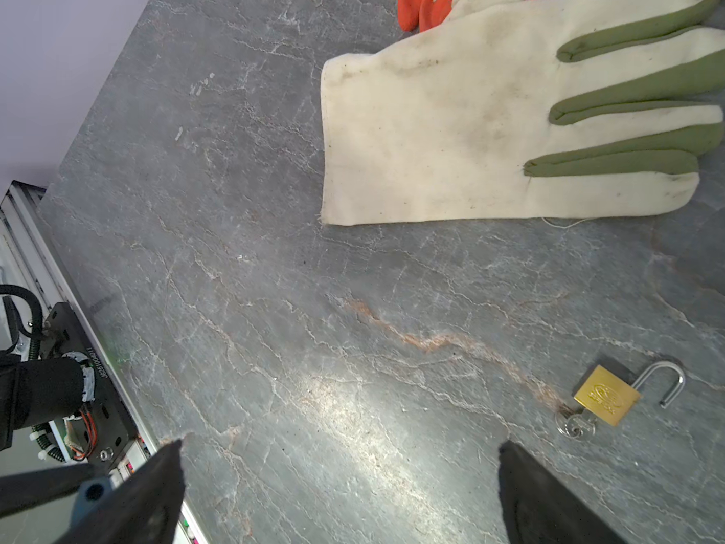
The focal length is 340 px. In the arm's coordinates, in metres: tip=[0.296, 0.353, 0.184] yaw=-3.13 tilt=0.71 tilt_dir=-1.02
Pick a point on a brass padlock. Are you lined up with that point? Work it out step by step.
Brass padlock: at (606, 395)
Going straight down, the gripper lands at: (430, 370)
Gap right in the image ≈ 0.103 m
Gap up in the image ≈ -0.006 m
Image right, in the arm's axes = (cos(yaw), sin(yaw)) = (cos(-3.13), sin(-3.13)) = (-1.000, -0.012)
Image up, in the arm's axes = (-sin(yaw), cos(yaw)) = (0.012, -1.000)
Move = gap right · image right + gap up · image up = 0.103 · (-1.000, -0.012) + (-0.006) · (0.012, -1.000) = (-0.103, 0.005) m
New position = tip + move = (0.296, 0.353) + (-0.103, 0.005) = (0.193, 0.358) m
Length of the move = √((-0.103)² + 0.005²) = 0.103 m
Lined up (within 0.02 m)? 0.103 ≥ 0.02, so no
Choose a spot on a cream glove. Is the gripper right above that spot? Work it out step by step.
Cream glove: at (480, 131)
Going straight down, the gripper lands at: (430, 370)
Gap right in the image ≈ 0.042 m
Gap up in the image ≈ 0.160 m
Image right, in the arm's axes = (cos(yaw), sin(yaw)) = (cos(-3.13), sin(-3.13)) = (-1.000, -0.012)
Image up, in the arm's axes = (-sin(yaw), cos(yaw)) = (0.012, -1.000)
Move = gap right · image right + gap up · image up = 0.042 · (-1.000, -0.012) + 0.160 · (0.012, -1.000) = (-0.040, -0.161) m
New position = tip + move = (0.296, 0.353) + (-0.040, -0.161) = (0.256, 0.192) m
Length of the move = √((-0.040)² + (-0.161)²) = 0.166 m
Lined up (within 0.02 m)? 0.166 ≥ 0.02, so no
